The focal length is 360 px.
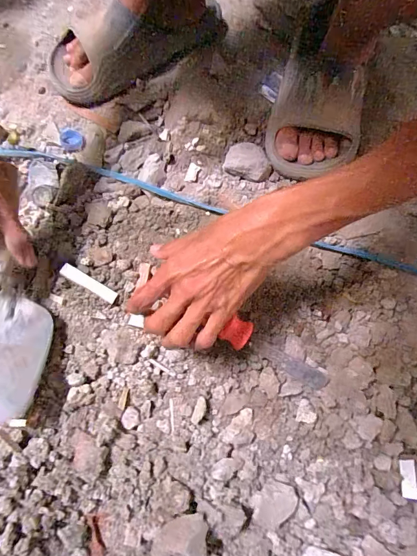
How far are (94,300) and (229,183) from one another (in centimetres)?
23.6

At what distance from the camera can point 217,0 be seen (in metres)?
0.659

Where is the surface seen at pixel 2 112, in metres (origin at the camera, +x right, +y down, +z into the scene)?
(-0.333, -0.266, 0.581)

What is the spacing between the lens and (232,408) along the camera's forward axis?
0.411 meters

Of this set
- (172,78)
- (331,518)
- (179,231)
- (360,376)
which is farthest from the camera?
(172,78)

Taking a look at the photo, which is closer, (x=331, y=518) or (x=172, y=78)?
(x=331, y=518)

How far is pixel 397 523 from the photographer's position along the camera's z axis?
0.369 metres

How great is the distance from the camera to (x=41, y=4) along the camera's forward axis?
650 millimetres

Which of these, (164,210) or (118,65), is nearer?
(164,210)

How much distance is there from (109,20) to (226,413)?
57.6 cm

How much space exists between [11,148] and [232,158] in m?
0.337

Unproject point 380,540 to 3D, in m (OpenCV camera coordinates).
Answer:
(0.173, 0.265, 0.367)

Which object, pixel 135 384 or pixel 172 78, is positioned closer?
pixel 135 384

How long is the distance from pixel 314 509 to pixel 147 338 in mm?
248

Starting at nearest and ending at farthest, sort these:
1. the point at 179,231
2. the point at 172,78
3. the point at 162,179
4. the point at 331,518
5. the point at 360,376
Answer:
the point at 331,518, the point at 360,376, the point at 179,231, the point at 162,179, the point at 172,78

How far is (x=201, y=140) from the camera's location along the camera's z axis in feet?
1.721

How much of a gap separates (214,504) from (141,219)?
34.6 centimetres

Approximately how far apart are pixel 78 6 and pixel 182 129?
13.98 inches

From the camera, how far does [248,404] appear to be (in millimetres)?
410

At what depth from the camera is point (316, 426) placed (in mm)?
406

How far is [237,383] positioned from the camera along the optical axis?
1.373 feet

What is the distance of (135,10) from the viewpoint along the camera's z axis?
1.724 feet

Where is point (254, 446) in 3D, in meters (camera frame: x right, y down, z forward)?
(0.050, 0.186, 0.398)
